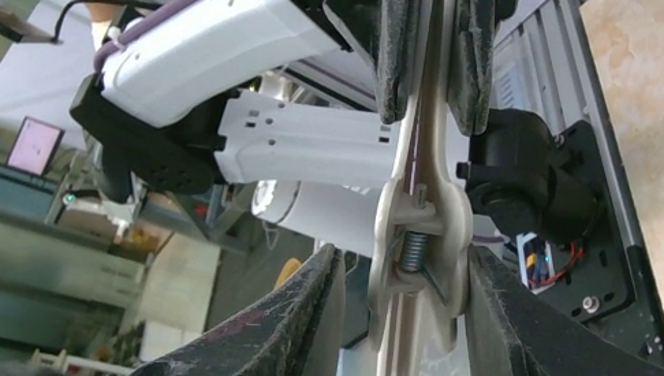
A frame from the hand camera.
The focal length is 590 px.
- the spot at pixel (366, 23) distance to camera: 165 mm
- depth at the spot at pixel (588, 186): 510 mm
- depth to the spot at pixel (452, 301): 138 mm
